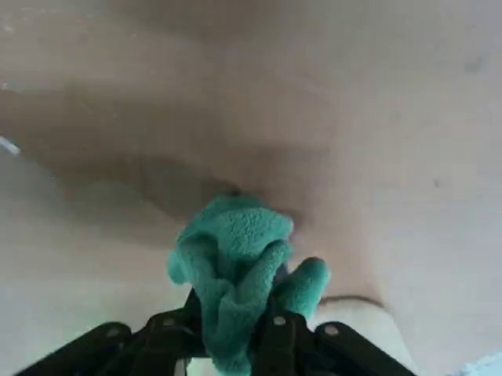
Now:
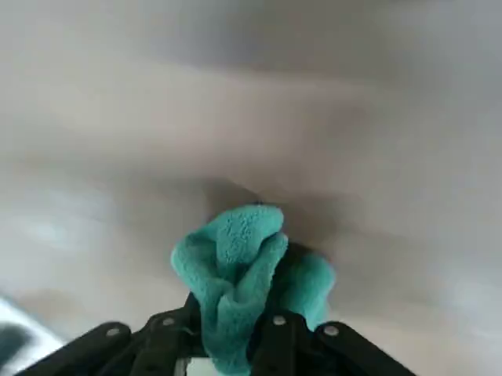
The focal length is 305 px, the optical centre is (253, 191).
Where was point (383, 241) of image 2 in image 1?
[246, 75]
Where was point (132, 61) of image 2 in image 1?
out of view
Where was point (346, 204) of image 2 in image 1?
[194, 17]
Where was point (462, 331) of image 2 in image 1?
[339, 189]
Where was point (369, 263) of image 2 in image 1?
[236, 110]
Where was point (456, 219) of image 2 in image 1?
[319, 35]
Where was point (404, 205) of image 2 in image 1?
[262, 15]
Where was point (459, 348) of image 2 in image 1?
[337, 209]
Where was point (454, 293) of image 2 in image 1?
[327, 141]
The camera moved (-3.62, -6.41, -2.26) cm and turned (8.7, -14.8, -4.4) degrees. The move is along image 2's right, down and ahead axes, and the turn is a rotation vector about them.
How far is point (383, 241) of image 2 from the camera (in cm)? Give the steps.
In image 1: (246, 75)
Lens distortion: small
Corrected for the turn = (246, 75) rotated by (-8.7, 14.8, 4.4) degrees = (332, 126)
Parallax in y = 126 − 241 = -115 px
Pixels from centre = 126 − 191 = -65 px
Depth = (focal length × move down − pixels from centre × move ahead) / parallax = (305 × (-6.41) − (-65) × (-2.26)) / (-115) = (-1955.05 − 146.9) / (-115) = -2101.95 / (-115) = 18.3 cm
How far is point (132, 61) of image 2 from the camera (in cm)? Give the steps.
In image 1: out of view, so can't triangulate
Estimated depth ≈ 14.0 cm
